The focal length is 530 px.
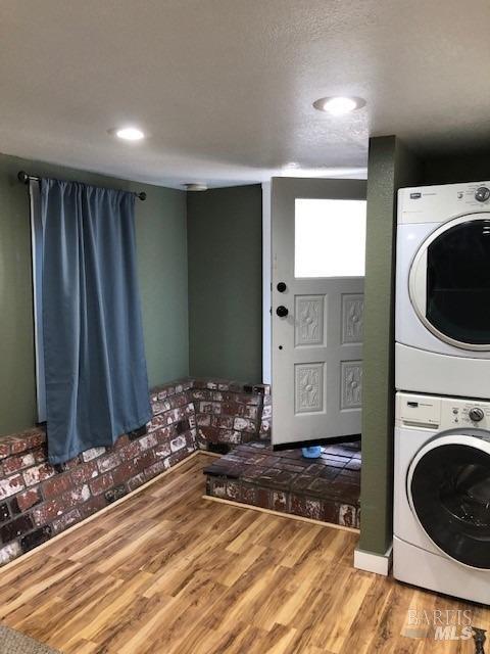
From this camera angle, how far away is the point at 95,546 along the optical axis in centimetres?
293

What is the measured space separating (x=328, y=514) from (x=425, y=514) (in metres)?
0.87

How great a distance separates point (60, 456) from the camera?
304 centimetres

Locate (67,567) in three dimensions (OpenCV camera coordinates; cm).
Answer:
(-91, 124, 271)

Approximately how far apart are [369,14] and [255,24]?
271 mm

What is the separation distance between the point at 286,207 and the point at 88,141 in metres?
1.29

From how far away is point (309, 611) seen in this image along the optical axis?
234 cm

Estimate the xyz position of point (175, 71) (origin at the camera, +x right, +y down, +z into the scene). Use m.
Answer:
(-0.21, -0.78, 1.60)

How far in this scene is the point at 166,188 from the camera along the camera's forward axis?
416cm

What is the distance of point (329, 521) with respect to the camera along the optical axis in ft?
10.3

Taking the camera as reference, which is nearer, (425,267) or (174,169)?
(425,267)

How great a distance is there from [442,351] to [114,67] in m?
1.72

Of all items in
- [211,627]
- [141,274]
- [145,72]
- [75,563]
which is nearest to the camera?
[145,72]

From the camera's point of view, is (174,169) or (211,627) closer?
(211,627)

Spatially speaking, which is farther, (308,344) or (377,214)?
(308,344)

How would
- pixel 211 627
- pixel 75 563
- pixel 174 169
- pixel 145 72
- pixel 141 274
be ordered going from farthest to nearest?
pixel 141 274 > pixel 174 169 > pixel 75 563 > pixel 211 627 > pixel 145 72

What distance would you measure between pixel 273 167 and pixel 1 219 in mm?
1616

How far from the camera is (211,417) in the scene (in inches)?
169

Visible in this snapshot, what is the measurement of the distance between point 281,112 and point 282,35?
0.71 metres

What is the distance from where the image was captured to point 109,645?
2.13 metres

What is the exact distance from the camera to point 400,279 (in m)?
2.40

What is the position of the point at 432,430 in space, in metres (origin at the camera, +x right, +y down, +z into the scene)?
(0.84, 0.46, 2.37)

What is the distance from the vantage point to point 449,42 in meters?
1.42
